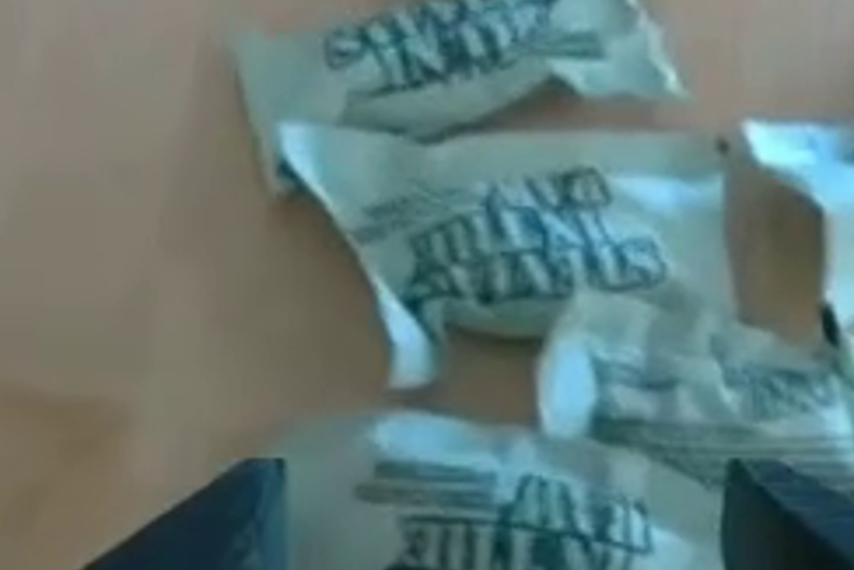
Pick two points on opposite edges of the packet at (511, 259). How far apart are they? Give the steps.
Actual span ~ 4.5 cm
Opposite edges: (359, 255), (729, 265)
Apparent span = sqrt((729 - 359)**2 + (265 - 255)**2) = 370 px
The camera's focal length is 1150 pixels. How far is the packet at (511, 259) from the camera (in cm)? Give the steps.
Distance from the camera = focal length * actual span / apparent span = 1150 * 4.5 / 370 = 14.0 cm
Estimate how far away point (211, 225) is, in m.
0.140
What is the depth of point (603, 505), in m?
0.121
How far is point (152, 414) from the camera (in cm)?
13.3
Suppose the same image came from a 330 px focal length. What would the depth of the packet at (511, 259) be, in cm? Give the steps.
Distance from the camera = focal length * actual span / apparent span = 330 * 4.5 / 370 = 4.0 cm
